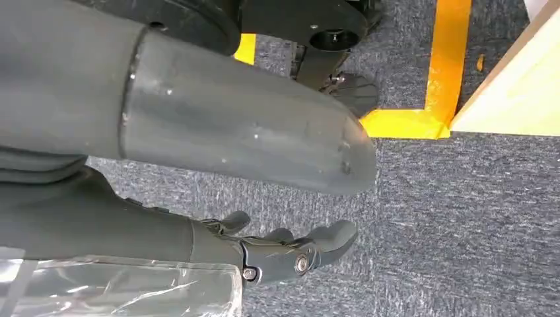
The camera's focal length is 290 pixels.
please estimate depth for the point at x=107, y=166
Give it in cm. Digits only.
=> 92.5
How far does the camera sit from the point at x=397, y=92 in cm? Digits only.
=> 60.6
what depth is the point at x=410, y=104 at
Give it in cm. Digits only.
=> 59.6
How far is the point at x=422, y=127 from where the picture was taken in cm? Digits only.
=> 58.5
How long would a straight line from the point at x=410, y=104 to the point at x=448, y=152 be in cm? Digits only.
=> 12.5
